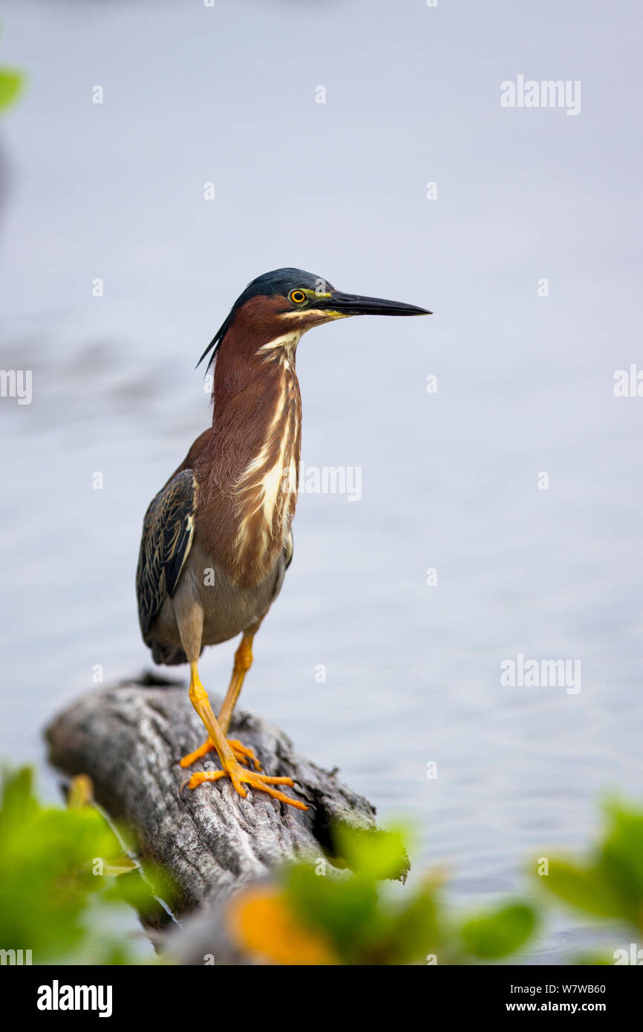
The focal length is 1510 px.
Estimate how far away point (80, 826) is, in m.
0.417
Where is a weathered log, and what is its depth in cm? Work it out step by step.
Location: (208, 812)
Edges: (53, 722), (331, 859)
Size in the image = √((331 − 53)² + (859 − 722)²) = 310 px
True size ≈ 19.4 cm
Depth = focal length × true size / size in the image = 1510 × 19.4 / 310 = 94.5 cm
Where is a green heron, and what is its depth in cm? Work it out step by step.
Location: (235, 504)
Edges: (190, 785), (289, 269)
Size in the image = √((289 − 190)² + (785 − 269)²) = 525 px
True size ≈ 30.3 cm
Depth = focal length × true size / size in the image = 1510 × 30.3 / 525 = 87.1 cm
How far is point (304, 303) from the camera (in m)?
0.858
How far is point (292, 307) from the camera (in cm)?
85.7
